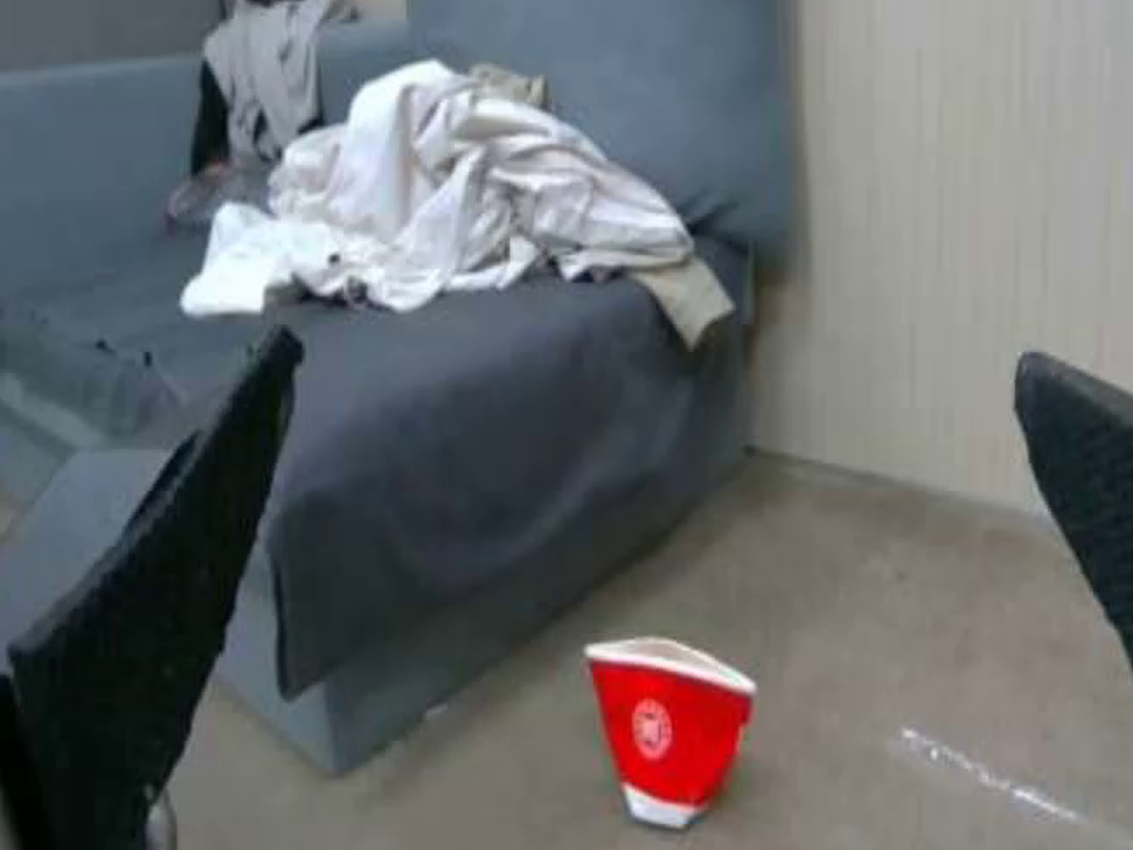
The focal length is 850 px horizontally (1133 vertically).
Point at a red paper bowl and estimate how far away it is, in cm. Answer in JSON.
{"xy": [668, 731], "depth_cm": 70.4}
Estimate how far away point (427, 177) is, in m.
1.07
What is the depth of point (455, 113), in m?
1.06
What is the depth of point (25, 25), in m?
1.68
